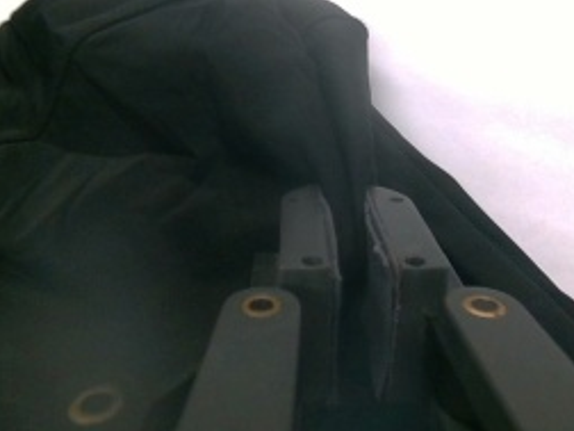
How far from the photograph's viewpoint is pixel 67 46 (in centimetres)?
16.9

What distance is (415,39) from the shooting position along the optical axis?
0.195m

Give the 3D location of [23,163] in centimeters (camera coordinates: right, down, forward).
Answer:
(-9.0, -1.8, 17.0)

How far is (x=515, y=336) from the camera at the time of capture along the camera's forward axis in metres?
0.063

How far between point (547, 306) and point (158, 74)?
13.2 centimetres

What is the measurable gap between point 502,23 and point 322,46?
0.085 metres

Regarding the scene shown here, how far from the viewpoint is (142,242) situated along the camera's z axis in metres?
0.145

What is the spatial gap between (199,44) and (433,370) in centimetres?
12.5

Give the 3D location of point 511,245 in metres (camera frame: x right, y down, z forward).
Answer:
(0.057, 0.007, 0.125)

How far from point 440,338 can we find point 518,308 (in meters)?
0.011

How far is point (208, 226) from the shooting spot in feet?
0.469

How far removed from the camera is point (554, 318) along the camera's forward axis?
107 millimetres

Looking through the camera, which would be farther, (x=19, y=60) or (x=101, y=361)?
(x=19, y=60)

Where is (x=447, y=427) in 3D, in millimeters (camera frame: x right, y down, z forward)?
(21, 28, 66)

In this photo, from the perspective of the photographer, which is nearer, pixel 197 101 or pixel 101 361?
pixel 101 361

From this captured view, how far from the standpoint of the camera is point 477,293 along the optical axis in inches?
2.85

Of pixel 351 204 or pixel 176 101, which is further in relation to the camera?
pixel 176 101

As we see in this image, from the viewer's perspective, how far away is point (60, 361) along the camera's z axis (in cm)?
12.8

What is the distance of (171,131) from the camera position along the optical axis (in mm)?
161

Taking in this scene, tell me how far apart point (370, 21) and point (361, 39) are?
5.3 cm

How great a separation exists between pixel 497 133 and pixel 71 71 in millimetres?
147

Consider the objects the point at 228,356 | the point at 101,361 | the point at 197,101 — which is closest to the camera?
the point at 228,356

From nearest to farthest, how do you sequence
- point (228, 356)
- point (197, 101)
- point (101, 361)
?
point (228, 356)
point (101, 361)
point (197, 101)
